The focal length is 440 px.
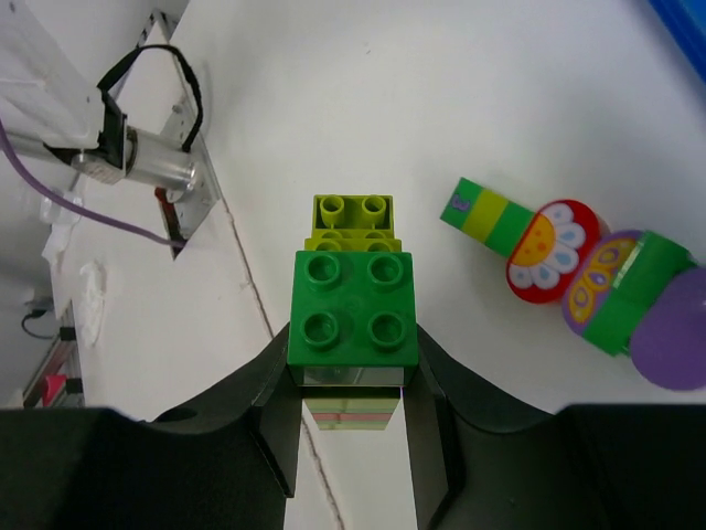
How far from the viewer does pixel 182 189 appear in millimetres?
580

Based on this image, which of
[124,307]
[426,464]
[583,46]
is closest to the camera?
[426,464]

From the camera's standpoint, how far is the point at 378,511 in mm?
345

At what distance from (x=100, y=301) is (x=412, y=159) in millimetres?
649

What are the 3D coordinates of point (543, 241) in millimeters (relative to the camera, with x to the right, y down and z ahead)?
(105, -17, 250)

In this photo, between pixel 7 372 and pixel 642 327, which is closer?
pixel 642 327

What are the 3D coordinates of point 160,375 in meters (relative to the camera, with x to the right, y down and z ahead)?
(-0.274, 0.144, 0.589)

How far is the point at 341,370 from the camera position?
10.5 centimetres

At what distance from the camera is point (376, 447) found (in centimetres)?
35.1

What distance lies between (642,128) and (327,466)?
0.349 meters

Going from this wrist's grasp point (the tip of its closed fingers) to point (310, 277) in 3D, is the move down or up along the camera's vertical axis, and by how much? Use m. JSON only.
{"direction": "up", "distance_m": 0.020}

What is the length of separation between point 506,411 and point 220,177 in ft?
1.742

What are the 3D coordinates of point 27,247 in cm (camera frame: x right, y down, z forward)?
(-83.8, -5.6, 107.6)

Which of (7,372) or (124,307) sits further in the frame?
(7,372)

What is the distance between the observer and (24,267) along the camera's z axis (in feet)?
3.705

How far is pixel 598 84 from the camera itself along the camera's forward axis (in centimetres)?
26.6

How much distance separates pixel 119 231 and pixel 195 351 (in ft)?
1.081

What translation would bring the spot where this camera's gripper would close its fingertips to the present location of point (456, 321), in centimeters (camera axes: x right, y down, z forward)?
(7.2, 1.6, 16.7)

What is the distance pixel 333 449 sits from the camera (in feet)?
1.251

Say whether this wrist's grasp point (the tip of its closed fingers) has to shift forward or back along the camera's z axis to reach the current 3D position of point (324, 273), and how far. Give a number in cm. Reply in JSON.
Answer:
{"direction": "back", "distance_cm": 3.4}

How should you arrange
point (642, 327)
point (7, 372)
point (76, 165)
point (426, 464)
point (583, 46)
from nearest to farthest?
point (426, 464) < point (642, 327) < point (583, 46) < point (76, 165) < point (7, 372)

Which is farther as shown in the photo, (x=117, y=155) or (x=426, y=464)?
(x=117, y=155)

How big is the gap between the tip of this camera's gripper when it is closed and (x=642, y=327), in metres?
0.157

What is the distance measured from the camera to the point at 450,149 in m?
0.331

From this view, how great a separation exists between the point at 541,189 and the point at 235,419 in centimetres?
26.6

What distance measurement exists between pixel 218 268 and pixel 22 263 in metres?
0.925

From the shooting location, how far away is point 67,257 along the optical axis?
907mm
